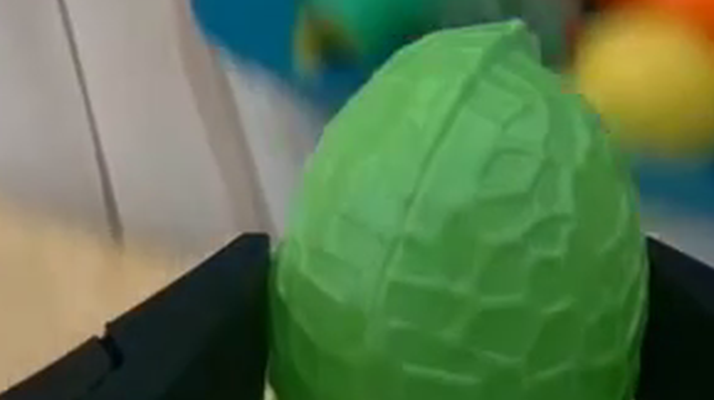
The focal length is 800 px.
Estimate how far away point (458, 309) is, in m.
0.085
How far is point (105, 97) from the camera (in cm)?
25.6
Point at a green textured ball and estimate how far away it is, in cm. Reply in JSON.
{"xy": [458, 309], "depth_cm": 8.5}
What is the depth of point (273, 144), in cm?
24.6
